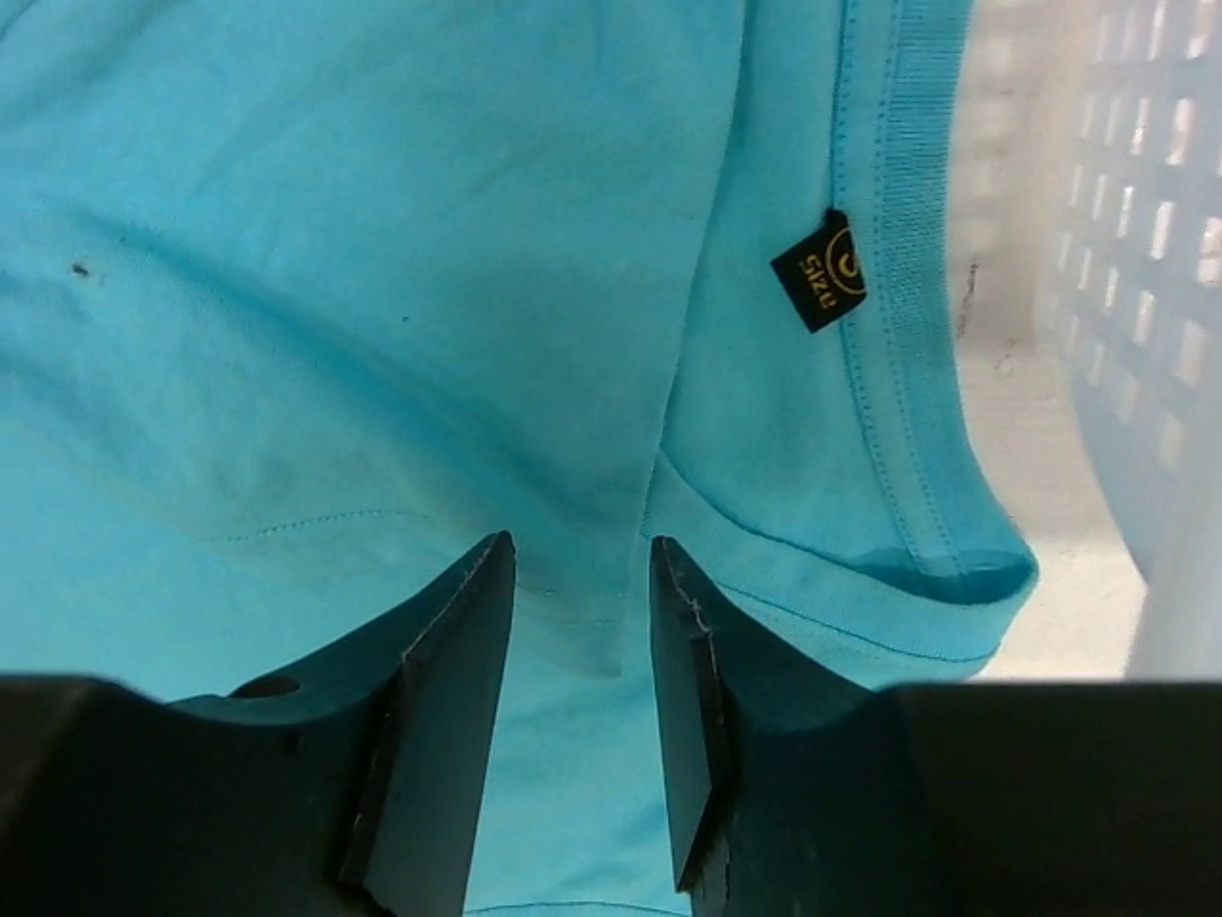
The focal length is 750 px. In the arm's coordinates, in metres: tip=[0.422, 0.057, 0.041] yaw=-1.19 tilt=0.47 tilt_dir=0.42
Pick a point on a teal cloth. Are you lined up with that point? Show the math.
Teal cloth: pixel (379, 281)
Spot straight below the gripper: (587, 493)
Offset right in the picture ≈ -0.043 m
Offset up in the picture ≈ 0.048 m
Picture right, in the arm's axes = (cos(yaw), sin(yaw)) = (cos(-1.19), sin(-1.19)) = (0.372, -0.928)
Picture up, in the arm's axes = (-sin(yaw), cos(yaw)) = (0.928, 0.372)
Move = offset right × picture right + offset up × picture up = -0.043 × (0.372, -0.928) + 0.048 × (0.928, 0.372) = (0.029, 0.058) m
Target = tip + move = (0.422, 0.057) + (0.029, 0.058) = (0.451, 0.115) m
Distance to move = √(0.029² + 0.058²) = 0.065 m
Lined up (within 0.02 m)? 0.065 ≥ 0.02, so no
